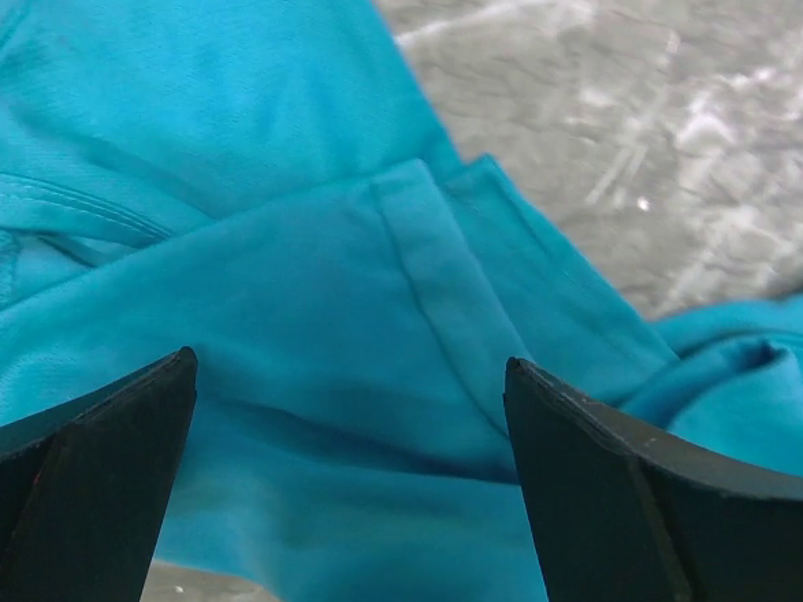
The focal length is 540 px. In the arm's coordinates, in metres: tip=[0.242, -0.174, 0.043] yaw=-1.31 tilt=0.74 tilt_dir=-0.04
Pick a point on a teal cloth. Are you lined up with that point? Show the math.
Teal cloth: at (212, 163)
Spot straight below the gripper: (334, 347)
Offset right in the image ≈ -0.035 m
Offset up in the image ≈ 0.057 m
Image right, in the arm's axes = (cos(yaw), sin(yaw)) = (cos(-1.31), sin(-1.31)) = (0.258, -0.966)
Image up, in the arm's axes = (-sin(yaw), cos(yaw)) = (0.966, 0.258)
Move = offset right × image right + offset up × image up = -0.035 × (0.258, -0.966) + 0.057 × (0.966, 0.258) = (0.046, 0.049) m
Goal = tip + move = (0.242, -0.174) + (0.046, 0.049) = (0.288, -0.125) m
Length of the move = √(0.046² + 0.049²) = 0.067 m
Lined up (within 0.02 m)? 0.067 ≥ 0.02, so no
